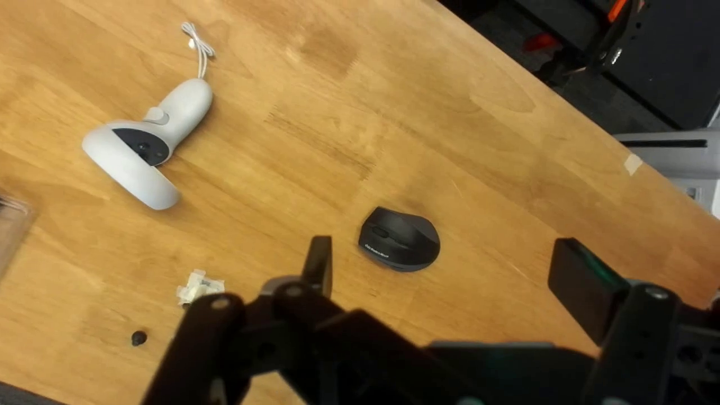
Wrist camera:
I'm curious how long the mouse at pixel (x=400, y=239) is.
(A) 49 cm (B) 10 cm (C) 29 cm (D) 17 cm
=> B
The mouse at pixel (x=400, y=239) or the white controller at pixel (x=149, y=140), farther from camera?
(A) the mouse (B) the white controller
=> A
How wide do my fingers need to spread to hold the mouse at pixel (x=400, y=239)?
(A) 14 cm (B) 7 cm
=> B
